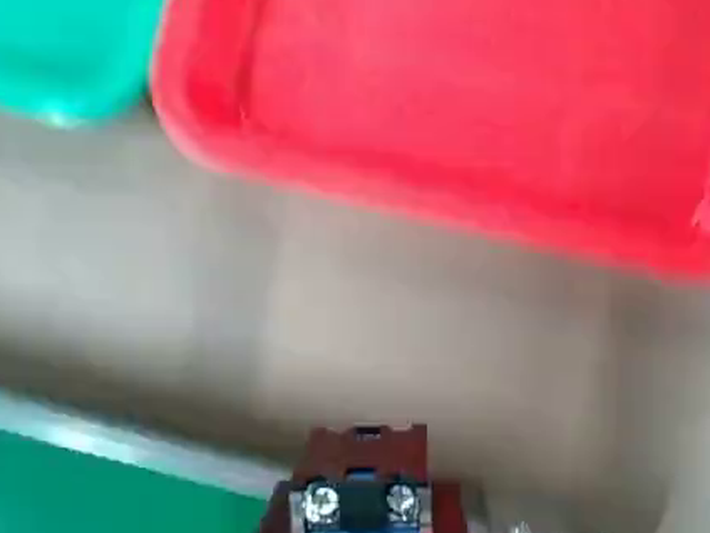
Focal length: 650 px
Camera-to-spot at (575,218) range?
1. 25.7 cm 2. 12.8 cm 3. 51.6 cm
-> 1. 25.7 cm
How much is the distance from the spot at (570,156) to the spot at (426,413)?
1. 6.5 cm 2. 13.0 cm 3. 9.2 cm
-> 2. 13.0 cm
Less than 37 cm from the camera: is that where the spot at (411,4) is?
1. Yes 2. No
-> 1. Yes
